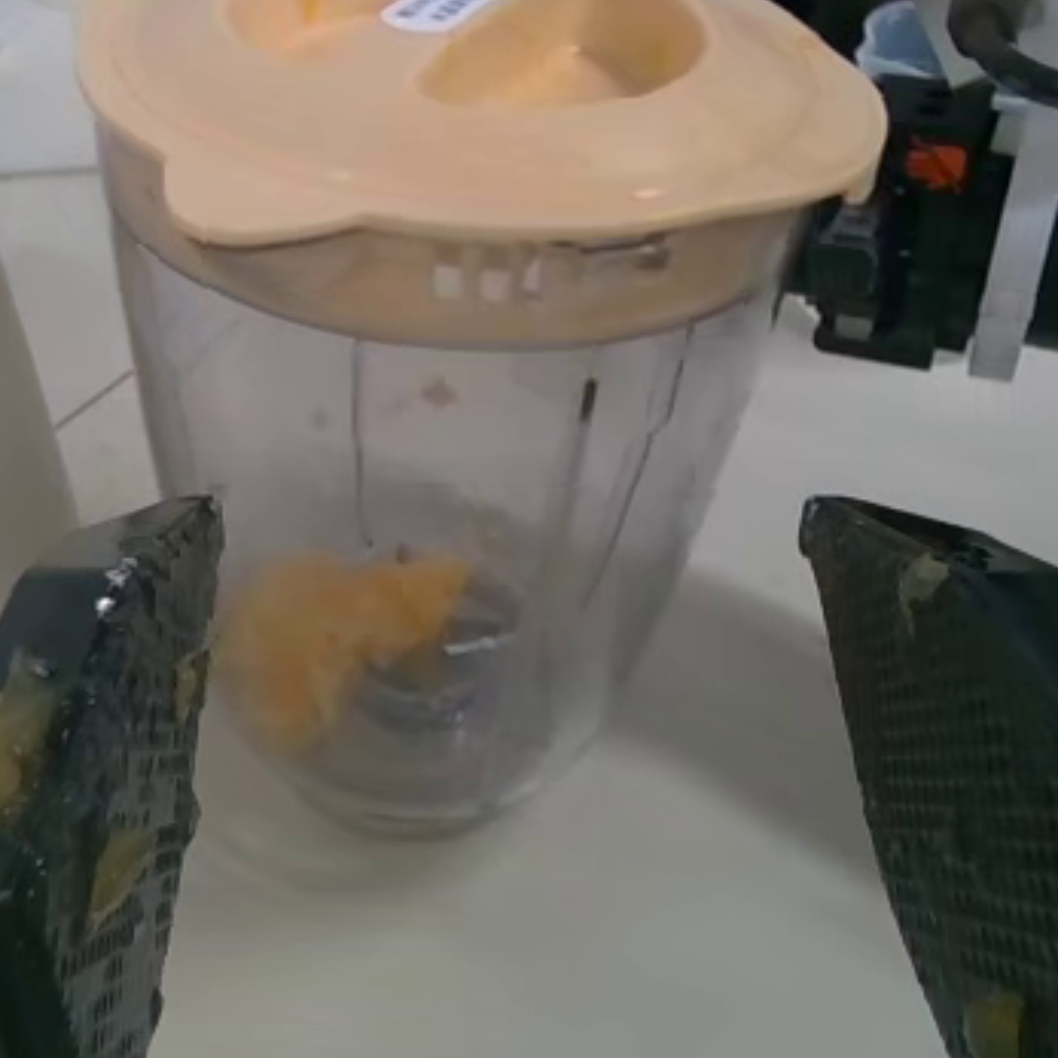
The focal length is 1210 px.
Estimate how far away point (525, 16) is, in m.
0.208
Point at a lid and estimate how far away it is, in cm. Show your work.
Pixel: (446, 80)
Edge pixels: (84, 86), (858, 72)
Size in pixels = √((858 − 84)² + (86 − 72)²) = 774 px
Physical size ≈ 12.3 cm
Depth = focal length × physical size ÷ size in pixels = 1210 × 12.3 ÷ 774 = 19.2 cm
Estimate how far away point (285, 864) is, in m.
0.272
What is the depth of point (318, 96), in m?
0.174
